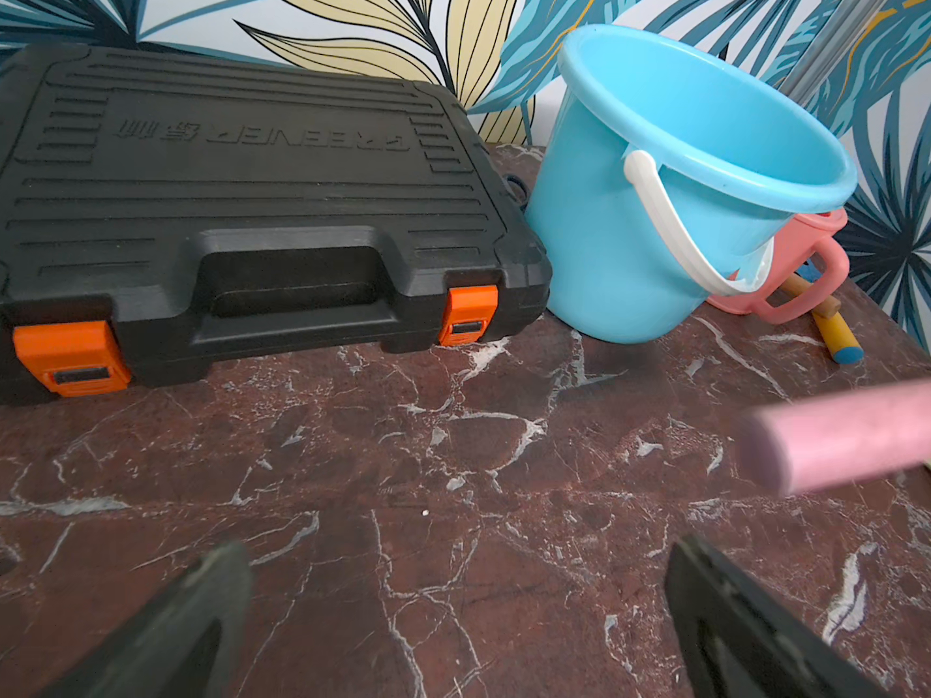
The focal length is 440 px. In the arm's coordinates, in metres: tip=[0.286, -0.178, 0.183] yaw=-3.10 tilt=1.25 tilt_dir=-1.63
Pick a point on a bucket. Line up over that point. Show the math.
Bucket: at (687, 158)
Going straight down, the gripper lands at: (358, 664)
Gap right in the picture ≈ 0.127 m
Gap up in the picture ≈ 0.191 m
Picture right, in the arm's axes = (cos(yaw), sin(yaw)) = (cos(-3.10), sin(-3.10)) = (-0.999, -0.042)
Picture up, in the arm's axes = (-sin(yaw), cos(yaw)) = (0.042, -0.999)
Move = gap right × picture right + gap up × picture up = 0.127 × (-0.999, -0.042) + 0.191 × (0.042, -0.999) = (-0.119, -0.196) m
Target = tip + move = (0.286, -0.178) + (-0.119, -0.196) = (0.167, -0.374) m
Length of the move = √((-0.119)² + (-0.196)²) = 0.229 m
Lined up to begin with (within 0.02 m)? 0.229 ≥ 0.02, so no
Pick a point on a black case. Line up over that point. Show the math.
Black case: at (239, 210)
Going straight down, the gripper lands at: (358, 664)
Gap right in the picture ≈ -0.116 m
Gap up in the picture ≈ 0.204 m
Picture right, in the arm's axes = (cos(yaw), sin(yaw)) = (cos(-3.10), sin(-3.10)) = (-0.999, -0.042)
Picture up, in the arm's axes = (-sin(yaw), cos(yaw)) = (0.042, -0.999)
Move = gap right × picture right + gap up × picture up = -0.116 × (-0.999, -0.042) + 0.204 × (0.042, -0.999) = (0.124, -0.199) m
Target = tip + move = (0.286, -0.178) + (0.124, -0.199) = (0.410, -0.377) m
Length of the move = √(0.124² + (-0.199)²) = 0.234 m
Lined up to begin with (within 0.02 m)? 0.234 ≥ 0.02, so no
